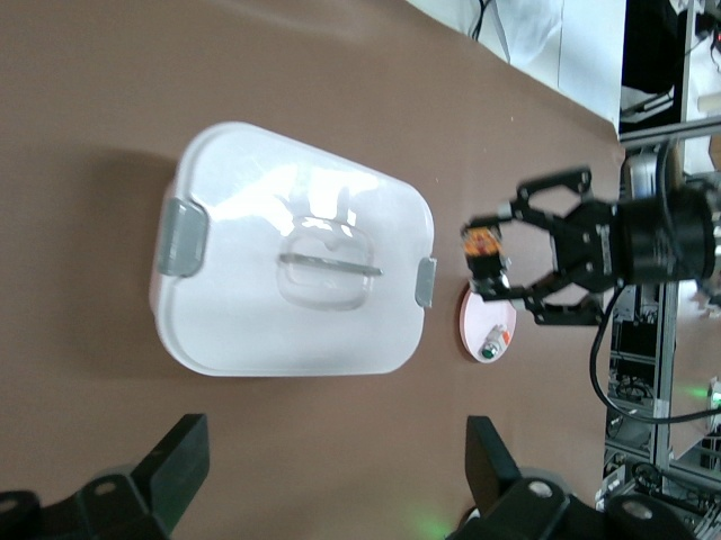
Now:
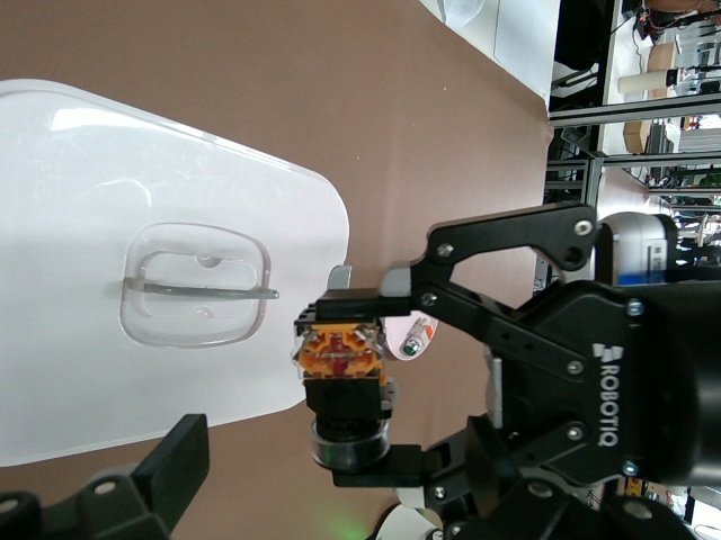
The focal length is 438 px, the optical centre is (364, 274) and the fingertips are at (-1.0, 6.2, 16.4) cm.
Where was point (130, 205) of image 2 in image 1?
[284, 203]
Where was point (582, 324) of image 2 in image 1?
[591, 219]
